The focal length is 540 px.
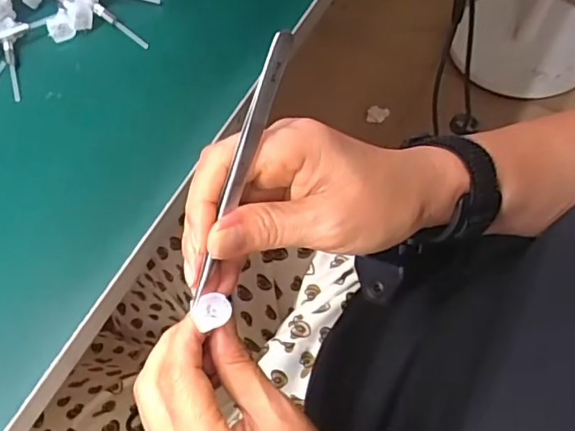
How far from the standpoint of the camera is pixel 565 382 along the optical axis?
0.260 metres

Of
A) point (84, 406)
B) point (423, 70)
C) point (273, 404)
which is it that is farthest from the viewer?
point (423, 70)

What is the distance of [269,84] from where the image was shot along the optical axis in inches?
9.11

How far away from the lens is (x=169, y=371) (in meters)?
0.238

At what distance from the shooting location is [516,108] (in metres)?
1.176

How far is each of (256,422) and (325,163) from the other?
12.2cm

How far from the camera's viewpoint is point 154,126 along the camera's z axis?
35.4cm

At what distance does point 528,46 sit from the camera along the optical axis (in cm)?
119.8

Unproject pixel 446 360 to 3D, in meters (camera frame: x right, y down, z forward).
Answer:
(0.092, 0.087, 0.339)

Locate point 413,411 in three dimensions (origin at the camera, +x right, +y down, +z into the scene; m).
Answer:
(0.071, 0.116, 0.332)

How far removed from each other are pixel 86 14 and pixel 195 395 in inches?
10.95

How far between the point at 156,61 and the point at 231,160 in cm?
16.6

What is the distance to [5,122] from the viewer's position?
13.71 inches

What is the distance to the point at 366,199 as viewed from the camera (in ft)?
0.836

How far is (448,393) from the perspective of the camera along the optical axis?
0.318 metres

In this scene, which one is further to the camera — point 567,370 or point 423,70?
point 423,70

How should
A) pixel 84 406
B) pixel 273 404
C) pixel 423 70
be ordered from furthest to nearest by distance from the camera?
pixel 423 70 > pixel 84 406 > pixel 273 404

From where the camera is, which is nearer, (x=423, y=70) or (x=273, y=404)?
(x=273, y=404)

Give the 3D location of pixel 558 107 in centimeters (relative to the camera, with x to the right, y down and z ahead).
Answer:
(54.3, -22.1, 120.3)

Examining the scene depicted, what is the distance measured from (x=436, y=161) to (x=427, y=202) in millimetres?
27

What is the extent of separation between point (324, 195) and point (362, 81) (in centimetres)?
103.0

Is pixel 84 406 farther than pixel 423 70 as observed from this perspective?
No

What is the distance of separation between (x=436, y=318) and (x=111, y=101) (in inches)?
10.13
